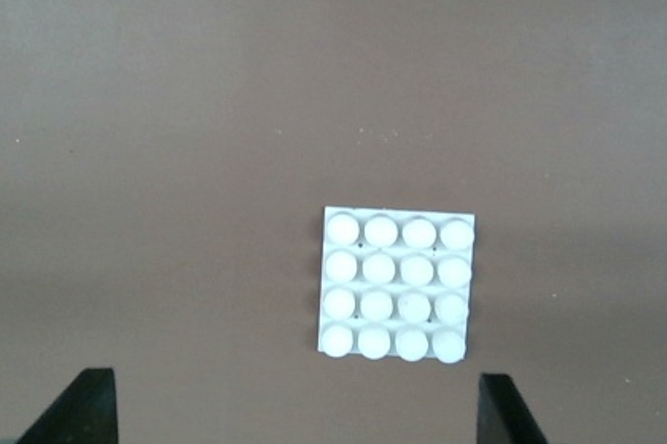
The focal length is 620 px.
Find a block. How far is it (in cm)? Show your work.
Location: (397, 266)
Edge pixels: (322, 281), (468, 288)
Apparent size = √((468 - 322)² + (288 - 281)²) = 146 px
Real size ≈ 12.4 cm
Distance from the camera = focal length · real size / apparent size = 620 · 12.4 / 146 = 52.7 cm
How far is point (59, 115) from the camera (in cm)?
52.3
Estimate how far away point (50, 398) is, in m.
0.54
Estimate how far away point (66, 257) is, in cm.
53.3
